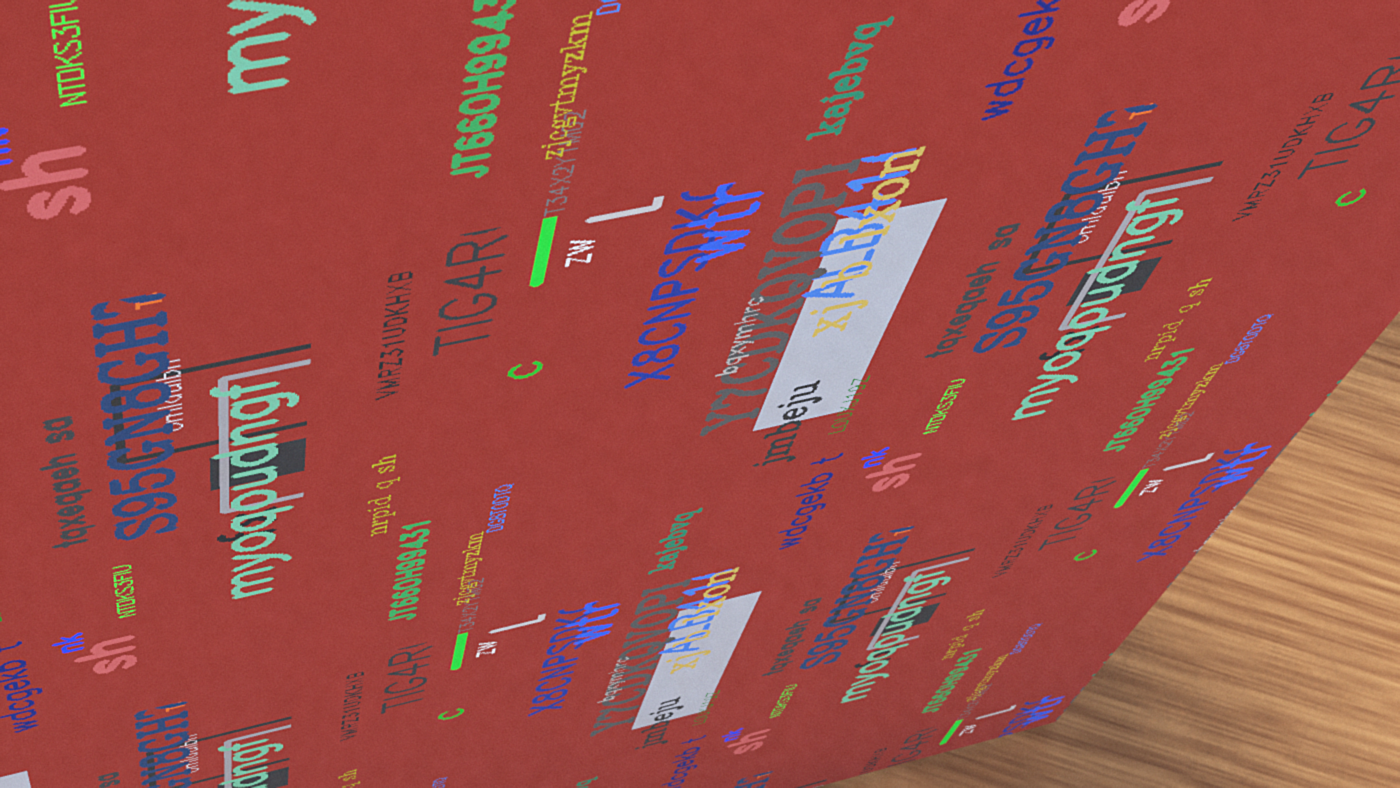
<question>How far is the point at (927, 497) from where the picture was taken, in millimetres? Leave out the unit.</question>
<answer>308</answer>
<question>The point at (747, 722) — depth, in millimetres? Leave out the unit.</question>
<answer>370</answer>
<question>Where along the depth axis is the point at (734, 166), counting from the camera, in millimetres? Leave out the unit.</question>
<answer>216</answer>
